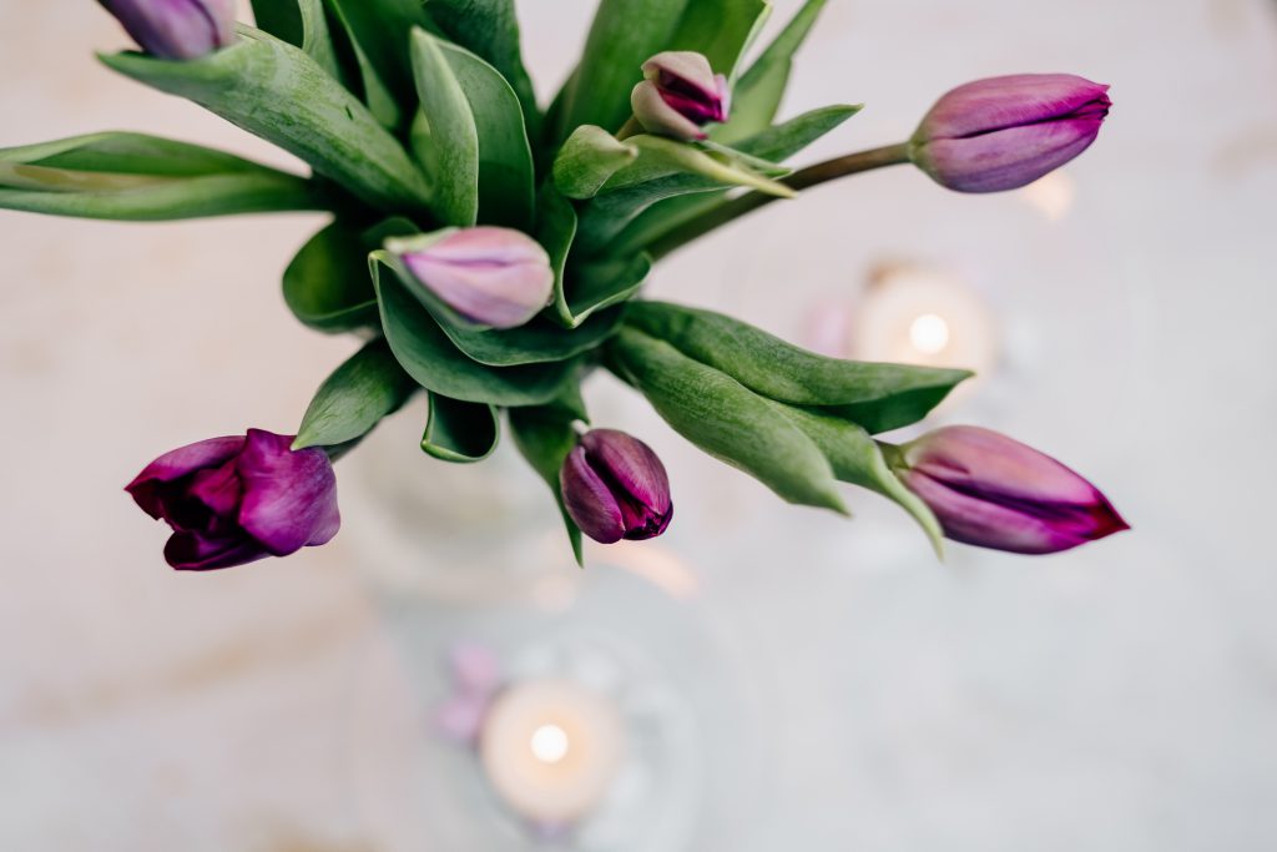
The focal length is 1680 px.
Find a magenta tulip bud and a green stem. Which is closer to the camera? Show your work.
Magenta tulip bud: at (1004, 493), depth ~ 32.6 cm
Green stem: at (793, 182), depth ~ 38.0 cm
Compare the depths: 32.6 < 38.0
Closer to the camera: magenta tulip bud
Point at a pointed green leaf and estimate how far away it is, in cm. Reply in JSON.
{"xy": [797, 368], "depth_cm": 35.6}
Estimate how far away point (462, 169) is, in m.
0.339
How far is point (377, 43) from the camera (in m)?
0.372
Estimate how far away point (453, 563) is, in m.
0.567
